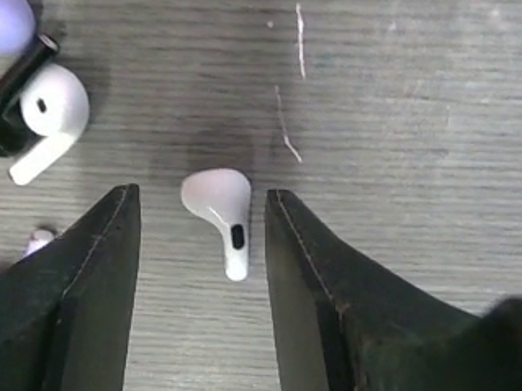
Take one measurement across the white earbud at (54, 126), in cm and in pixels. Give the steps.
Real size: about 1.3 cm
Edge pixels: (26, 122), (83, 130)
Size in the image = sqrt((83 - 26)^2 + (130 - 122)^2) = 58 px
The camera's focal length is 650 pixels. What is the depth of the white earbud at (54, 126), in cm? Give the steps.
Distance = focal length * real size / size in the image = 650 * 1.3 / 58 = 14.6 cm
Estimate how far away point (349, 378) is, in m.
0.062
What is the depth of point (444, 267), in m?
0.165
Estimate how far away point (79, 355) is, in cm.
8.6
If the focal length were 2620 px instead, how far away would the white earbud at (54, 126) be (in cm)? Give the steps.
Distance = focal length * real size / size in the image = 2620 * 1.3 / 58 = 58.7 cm
